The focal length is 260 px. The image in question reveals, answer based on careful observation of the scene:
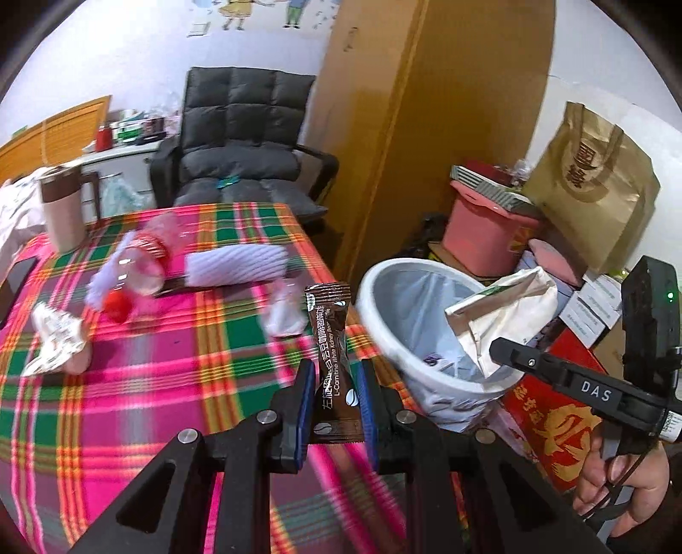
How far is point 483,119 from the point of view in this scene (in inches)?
20.45

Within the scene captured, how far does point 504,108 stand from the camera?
0.501 m

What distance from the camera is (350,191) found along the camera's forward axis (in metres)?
0.691

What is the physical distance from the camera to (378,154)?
21.92 inches

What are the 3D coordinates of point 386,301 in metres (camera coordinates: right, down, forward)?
(0.072, 0.004, 0.387)

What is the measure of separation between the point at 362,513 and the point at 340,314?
133mm

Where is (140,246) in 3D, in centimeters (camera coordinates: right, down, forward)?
(-19.5, -5.2, 20.2)

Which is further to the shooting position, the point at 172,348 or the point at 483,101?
the point at 483,101

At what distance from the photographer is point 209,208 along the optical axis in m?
0.409

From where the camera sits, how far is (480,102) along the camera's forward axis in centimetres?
48.2

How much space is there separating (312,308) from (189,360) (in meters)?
0.130

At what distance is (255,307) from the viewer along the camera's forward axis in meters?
0.255

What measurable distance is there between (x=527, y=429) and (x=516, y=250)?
1.678 feet

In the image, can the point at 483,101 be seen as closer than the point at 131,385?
No

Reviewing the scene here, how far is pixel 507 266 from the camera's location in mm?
627

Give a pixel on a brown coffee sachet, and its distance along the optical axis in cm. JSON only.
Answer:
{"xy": [334, 341], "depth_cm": 12.7}

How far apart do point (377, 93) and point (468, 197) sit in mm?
349

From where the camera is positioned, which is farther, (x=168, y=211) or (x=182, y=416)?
(x=168, y=211)
